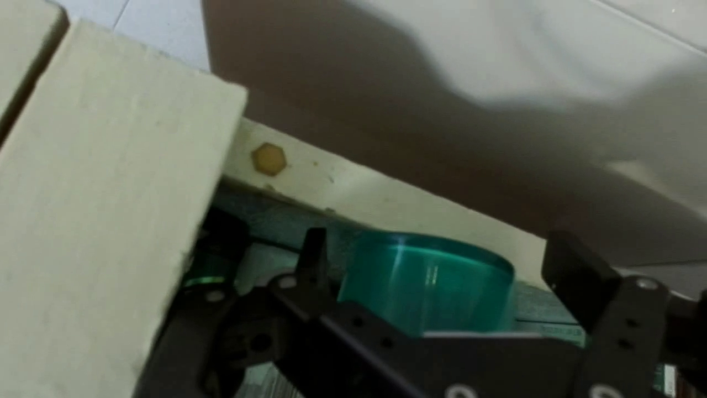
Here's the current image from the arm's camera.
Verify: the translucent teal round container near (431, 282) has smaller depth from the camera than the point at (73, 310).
no
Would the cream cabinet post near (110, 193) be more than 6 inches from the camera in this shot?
no
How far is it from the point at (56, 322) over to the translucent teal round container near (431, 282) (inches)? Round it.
4 inches
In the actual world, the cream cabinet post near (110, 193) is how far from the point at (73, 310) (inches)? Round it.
1 inch
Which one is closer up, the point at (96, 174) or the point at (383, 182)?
the point at (96, 174)
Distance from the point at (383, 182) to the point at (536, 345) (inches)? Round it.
3 inches
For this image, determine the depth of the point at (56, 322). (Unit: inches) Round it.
3 inches
